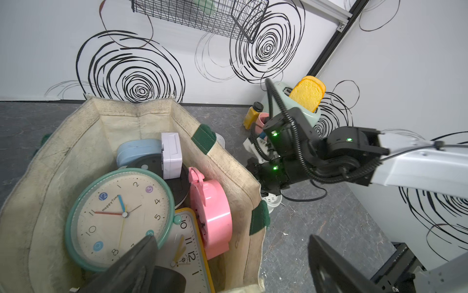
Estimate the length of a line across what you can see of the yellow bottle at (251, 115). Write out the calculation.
Actual size: about 11.0 cm
Edge pixels: (244, 126), (260, 102)
Apparent size = sqrt((260 - 244)^2 + (126 - 102)^2) = 29 px
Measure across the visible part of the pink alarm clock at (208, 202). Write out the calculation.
Actual size: about 12.9 cm
Edge pixels: (199, 171), (224, 252)
Apparent size = sqrt((224 - 199)^2 + (252 - 171)^2) = 85 px
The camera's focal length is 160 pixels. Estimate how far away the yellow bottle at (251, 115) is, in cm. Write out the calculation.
Depth = focal length * actual size / apparent size = 160 * 11.0 / 29 = 60.7 cm
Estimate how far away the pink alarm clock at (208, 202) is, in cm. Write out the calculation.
Depth = focal length * actual size / apparent size = 160 * 12.9 / 85 = 24.3 cm
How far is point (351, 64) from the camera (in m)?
0.70
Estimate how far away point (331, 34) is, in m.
0.72
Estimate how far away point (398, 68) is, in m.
0.57
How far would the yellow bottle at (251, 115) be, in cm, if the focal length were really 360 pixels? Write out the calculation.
Depth = focal length * actual size / apparent size = 360 * 11.0 / 29 = 136.6 cm
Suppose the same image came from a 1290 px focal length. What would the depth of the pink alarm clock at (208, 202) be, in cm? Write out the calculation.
Depth = focal length * actual size / apparent size = 1290 * 12.9 / 85 = 195.8 cm
